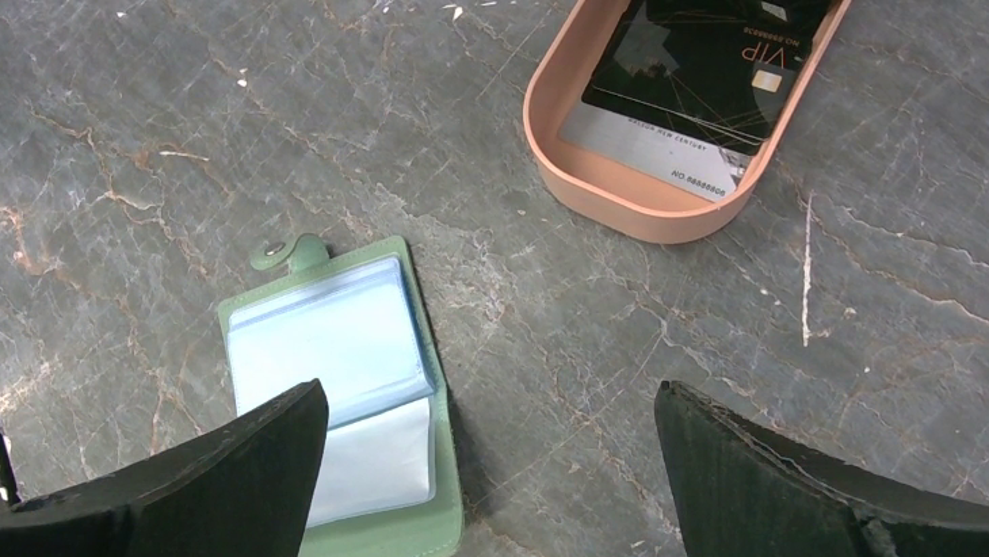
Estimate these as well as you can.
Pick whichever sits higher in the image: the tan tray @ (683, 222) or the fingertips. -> The tan tray @ (683, 222).
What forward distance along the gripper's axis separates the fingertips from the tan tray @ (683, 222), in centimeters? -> Approx. 9.3 centimeters.
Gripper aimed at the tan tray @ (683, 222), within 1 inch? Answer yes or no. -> No.
